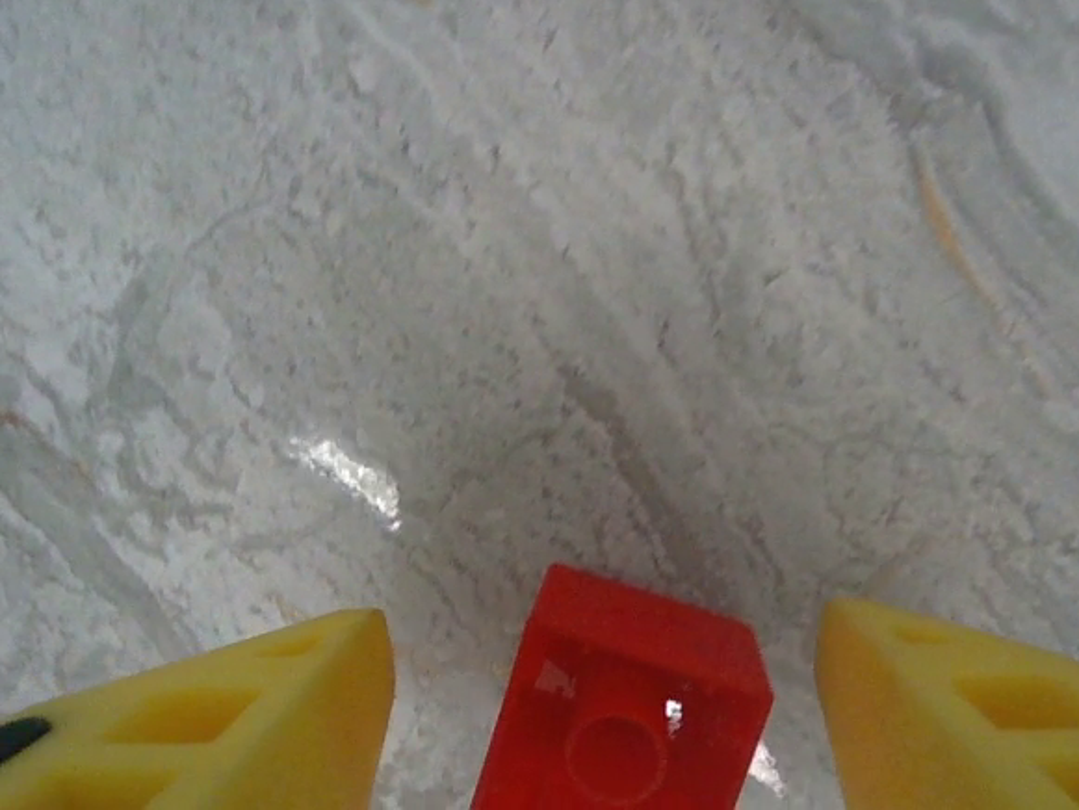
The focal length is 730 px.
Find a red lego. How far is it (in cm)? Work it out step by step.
Pixel: (623, 708)
Edges: (509, 684), (751, 757)
Size in the image = √((751 - 509)² + (757 - 684)²) = 253 px
Real size ≈ 3.1 cm
Distance = focal length × real size / size in the image = 730 × 3.1 / 253 = 8.9 cm
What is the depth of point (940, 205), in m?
0.104
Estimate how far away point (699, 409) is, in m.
0.109
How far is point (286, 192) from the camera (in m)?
0.111
